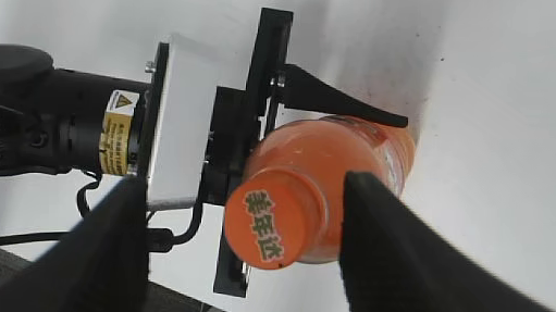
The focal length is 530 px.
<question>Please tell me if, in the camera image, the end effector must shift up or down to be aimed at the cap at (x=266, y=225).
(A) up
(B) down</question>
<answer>B</answer>
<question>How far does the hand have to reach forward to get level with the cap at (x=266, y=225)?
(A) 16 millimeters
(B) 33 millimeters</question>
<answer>B</answer>
